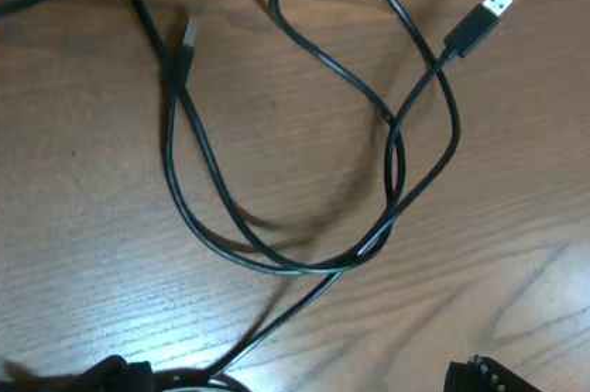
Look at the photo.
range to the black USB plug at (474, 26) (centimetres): 25
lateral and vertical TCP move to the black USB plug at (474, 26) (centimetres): right by 9, up by 6
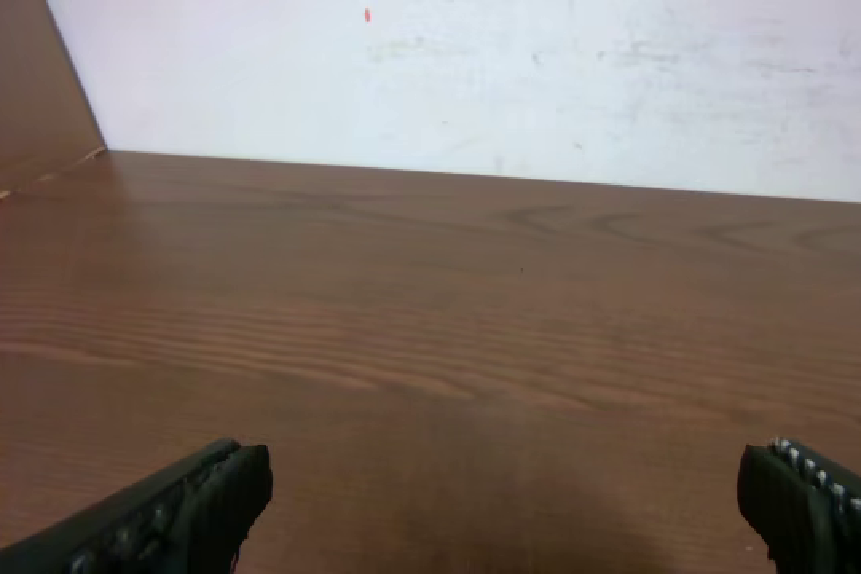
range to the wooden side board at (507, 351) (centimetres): 36
